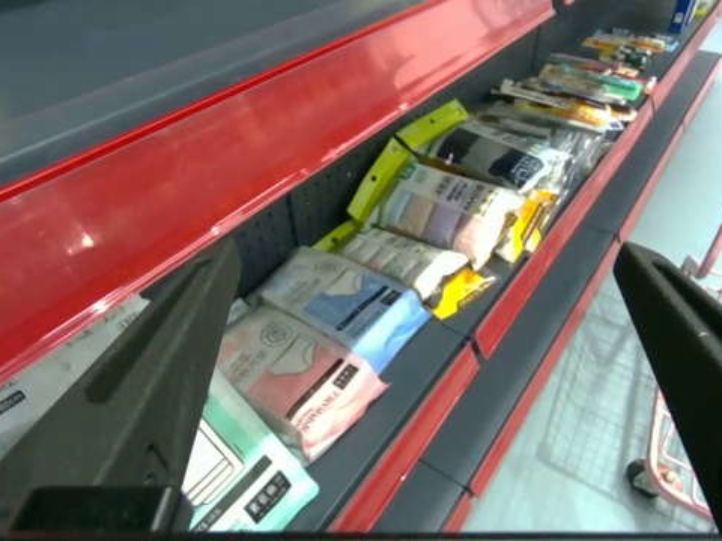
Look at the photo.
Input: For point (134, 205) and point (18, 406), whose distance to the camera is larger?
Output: Point (18, 406)
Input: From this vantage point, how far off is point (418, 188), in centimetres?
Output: 75.9 cm
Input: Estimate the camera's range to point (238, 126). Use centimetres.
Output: 17.8 cm
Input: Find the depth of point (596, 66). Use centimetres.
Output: 124.3 cm
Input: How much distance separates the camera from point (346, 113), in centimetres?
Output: 21.3 cm
